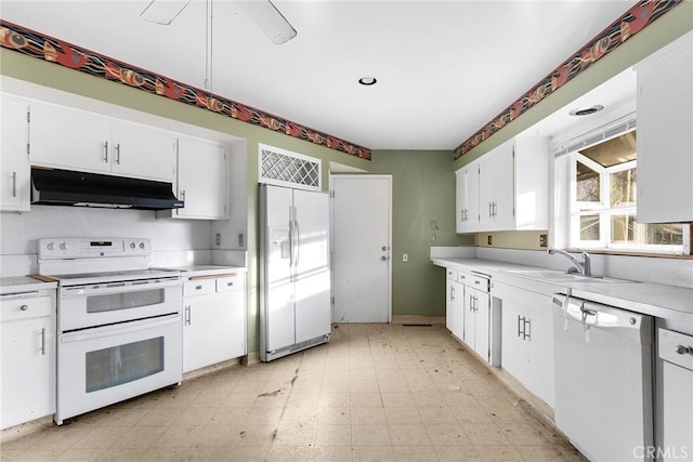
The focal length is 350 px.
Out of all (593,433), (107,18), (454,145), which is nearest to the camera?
(593,433)

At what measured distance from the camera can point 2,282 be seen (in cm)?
218

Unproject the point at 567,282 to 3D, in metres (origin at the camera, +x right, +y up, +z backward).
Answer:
(1.36, -0.32, -2.17)

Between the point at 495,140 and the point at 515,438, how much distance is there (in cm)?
276

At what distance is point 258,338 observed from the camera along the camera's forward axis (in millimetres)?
3508

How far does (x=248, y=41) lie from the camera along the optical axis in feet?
7.45

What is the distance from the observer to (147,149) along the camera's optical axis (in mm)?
2934

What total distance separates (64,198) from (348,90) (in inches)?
87.7

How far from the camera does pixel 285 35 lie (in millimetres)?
1648

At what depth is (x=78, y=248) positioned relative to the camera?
107 inches

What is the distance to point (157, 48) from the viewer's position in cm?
238

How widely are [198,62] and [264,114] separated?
3.45ft

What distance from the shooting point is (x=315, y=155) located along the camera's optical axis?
4180 millimetres

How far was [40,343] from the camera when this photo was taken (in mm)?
2164

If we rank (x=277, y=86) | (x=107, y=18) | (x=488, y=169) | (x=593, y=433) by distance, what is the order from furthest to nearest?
(x=488, y=169), (x=277, y=86), (x=107, y=18), (x=593, y=433)

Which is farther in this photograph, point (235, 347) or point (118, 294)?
point (235, 347)

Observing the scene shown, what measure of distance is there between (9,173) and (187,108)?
128 centimetres

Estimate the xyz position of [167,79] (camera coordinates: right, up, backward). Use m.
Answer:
(-1.43, 1.21, -2.83)

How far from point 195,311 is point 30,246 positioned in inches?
48.5

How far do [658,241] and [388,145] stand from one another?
316 centimetres

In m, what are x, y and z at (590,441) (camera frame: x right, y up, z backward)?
(1.22, -1.06, -1.77)

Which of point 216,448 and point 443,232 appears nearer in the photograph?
point 216,448

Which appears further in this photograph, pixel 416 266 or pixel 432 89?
pixel 416 266
